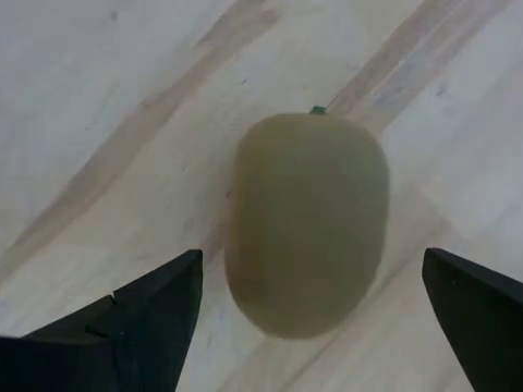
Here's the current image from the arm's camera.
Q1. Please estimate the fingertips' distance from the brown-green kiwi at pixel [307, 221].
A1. approximately 2.4 centimeters

